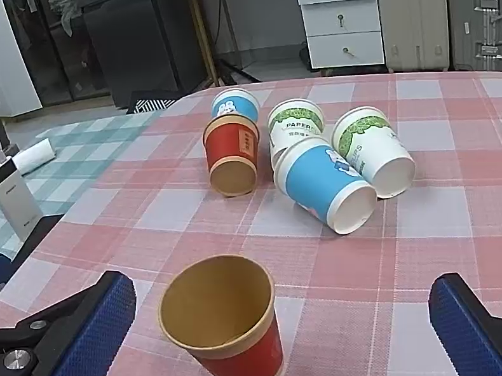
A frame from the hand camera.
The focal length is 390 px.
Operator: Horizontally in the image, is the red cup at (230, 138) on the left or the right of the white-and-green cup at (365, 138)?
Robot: left
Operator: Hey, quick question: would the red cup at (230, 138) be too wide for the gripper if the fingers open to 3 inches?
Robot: No
